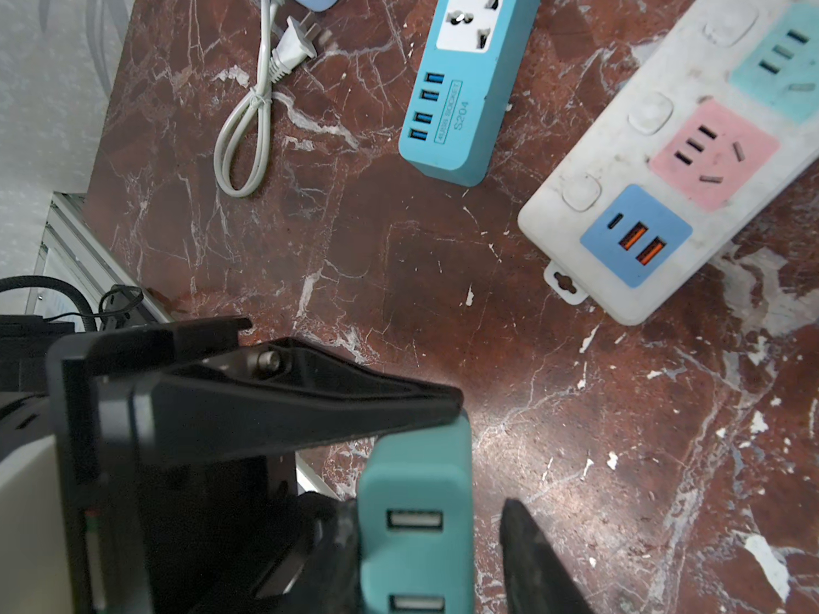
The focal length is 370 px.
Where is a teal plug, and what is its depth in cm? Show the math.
Pixel: (416, 484)
Opposite edges: (358, 524), (473, 521)
Size in the image = √((473 − 358)² + (524 − 521)²) = 115 px
Real size ≈ 2.5 cm
Distance = focal length × real size / size in the image = 370 × 2.5 / 115 = 8.0 cm
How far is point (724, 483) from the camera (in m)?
0.182
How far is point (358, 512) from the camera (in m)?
0.084
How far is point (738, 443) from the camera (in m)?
0.180
